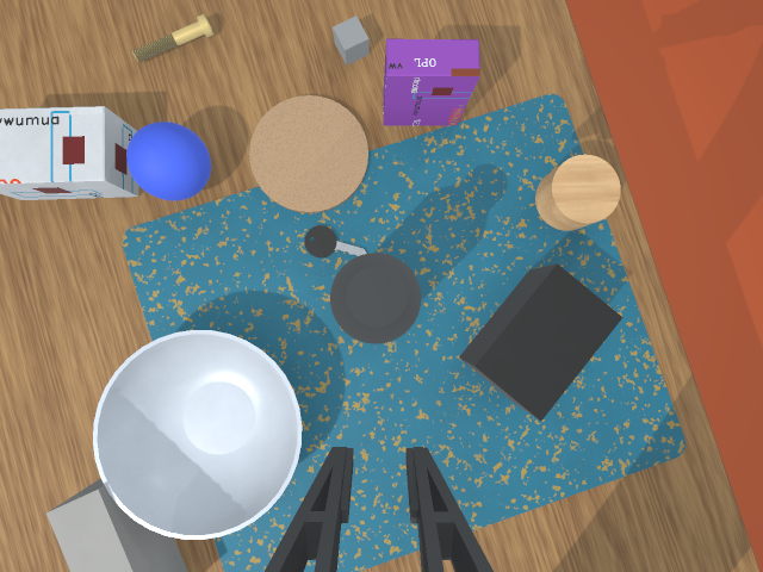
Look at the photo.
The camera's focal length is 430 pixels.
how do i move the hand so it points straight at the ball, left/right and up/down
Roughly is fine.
left by 15 centimeters, then up by 6 centimeters

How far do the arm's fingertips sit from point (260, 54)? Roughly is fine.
36 centimeters

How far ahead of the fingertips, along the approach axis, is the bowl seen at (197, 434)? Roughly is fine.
20 centimeters

